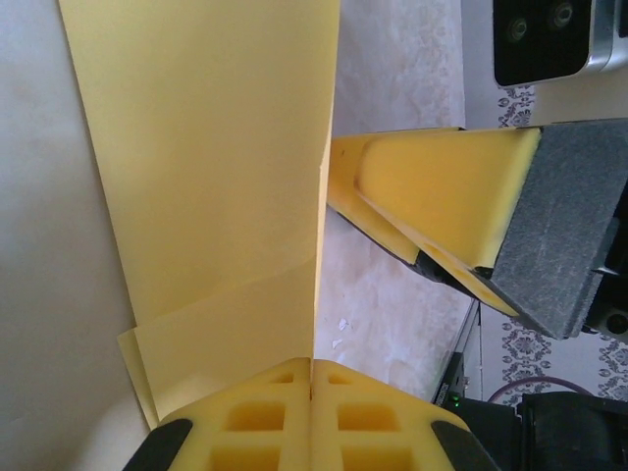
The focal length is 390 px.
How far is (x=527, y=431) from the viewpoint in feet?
1.080

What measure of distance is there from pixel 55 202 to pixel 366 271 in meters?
0.168

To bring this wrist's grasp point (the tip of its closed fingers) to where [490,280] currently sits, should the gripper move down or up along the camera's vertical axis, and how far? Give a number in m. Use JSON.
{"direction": "up", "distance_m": 0.025}

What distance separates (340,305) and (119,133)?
134 mm

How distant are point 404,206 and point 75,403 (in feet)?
0.281

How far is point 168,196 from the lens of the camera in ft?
0.297

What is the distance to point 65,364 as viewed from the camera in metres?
0.080

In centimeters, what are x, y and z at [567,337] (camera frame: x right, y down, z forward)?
(7.2, 2.7, 10.6)

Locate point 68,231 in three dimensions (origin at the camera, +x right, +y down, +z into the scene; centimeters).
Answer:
(-5.0, -0.2, 8.0)

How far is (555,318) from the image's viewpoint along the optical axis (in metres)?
0.097

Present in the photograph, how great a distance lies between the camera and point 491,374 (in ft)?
2.158

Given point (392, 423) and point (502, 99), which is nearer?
point (392, 423)

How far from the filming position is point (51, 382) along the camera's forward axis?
7.7 cm

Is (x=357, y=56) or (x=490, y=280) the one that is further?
(x=357, y=56)

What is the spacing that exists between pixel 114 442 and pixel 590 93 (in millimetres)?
181

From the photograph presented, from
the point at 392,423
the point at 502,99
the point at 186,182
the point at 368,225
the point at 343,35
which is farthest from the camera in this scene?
the point at 502,99

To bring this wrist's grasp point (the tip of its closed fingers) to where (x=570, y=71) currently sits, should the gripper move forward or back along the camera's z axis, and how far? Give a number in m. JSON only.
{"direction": "forward", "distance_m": 0.039}

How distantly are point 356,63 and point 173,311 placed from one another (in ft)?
0.559

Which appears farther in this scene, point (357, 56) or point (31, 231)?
point (357, 56)

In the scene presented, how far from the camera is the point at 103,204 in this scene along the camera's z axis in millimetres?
87

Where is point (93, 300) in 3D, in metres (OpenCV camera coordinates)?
(-0.047, 0.014, 0.085)

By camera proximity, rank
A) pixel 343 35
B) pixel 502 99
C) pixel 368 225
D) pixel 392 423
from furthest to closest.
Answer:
pixel 502 99 > pixel 343 35 > pixel 368 225 > pixel 392 423

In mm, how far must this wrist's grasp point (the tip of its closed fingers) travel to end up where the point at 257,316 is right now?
22

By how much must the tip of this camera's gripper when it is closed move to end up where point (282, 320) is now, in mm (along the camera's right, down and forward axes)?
(-8, -12, 12)

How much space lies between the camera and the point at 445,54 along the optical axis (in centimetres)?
41.4

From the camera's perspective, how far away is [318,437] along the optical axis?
0.197 ft

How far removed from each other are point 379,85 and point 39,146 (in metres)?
0.206
